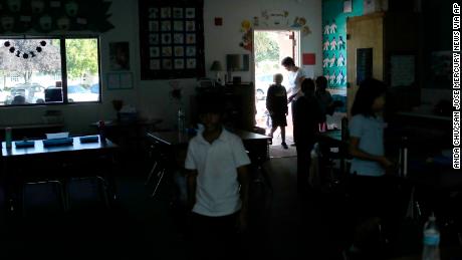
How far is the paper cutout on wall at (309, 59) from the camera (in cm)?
1189.1
